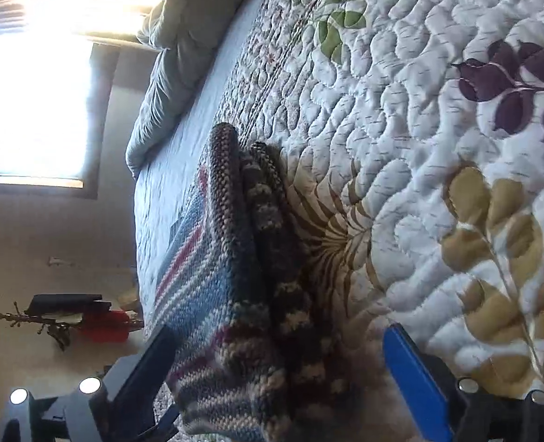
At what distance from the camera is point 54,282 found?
2.107 m

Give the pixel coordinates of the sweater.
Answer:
(228, 311)

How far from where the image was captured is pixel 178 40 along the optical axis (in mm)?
495

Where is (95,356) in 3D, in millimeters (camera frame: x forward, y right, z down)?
(1942, -1580, 1134)

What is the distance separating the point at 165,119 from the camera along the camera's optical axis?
2.566 feet

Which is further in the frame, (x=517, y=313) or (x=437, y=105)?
(x=437, y=105)

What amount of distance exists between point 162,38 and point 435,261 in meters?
0.638

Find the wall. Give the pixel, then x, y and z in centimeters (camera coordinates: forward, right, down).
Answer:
(90, 276), at (239.3, -182.9, 50.5)

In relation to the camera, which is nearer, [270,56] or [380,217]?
[380,217]

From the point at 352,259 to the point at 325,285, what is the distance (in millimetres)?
26

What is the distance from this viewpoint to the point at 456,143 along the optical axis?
0.096 metres

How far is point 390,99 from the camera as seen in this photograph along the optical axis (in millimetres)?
128

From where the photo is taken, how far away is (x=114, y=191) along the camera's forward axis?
2.083 m

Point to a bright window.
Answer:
(15,107)

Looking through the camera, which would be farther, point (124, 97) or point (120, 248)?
point (120, 248)

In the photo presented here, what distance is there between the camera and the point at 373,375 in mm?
118

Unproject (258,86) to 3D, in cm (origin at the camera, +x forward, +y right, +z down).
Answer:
(27.5, -1.4, -14.2)

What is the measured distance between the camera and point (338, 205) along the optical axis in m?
0.160

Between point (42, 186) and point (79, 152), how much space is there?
1.542 ft

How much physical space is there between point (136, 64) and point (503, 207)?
189.7 cm
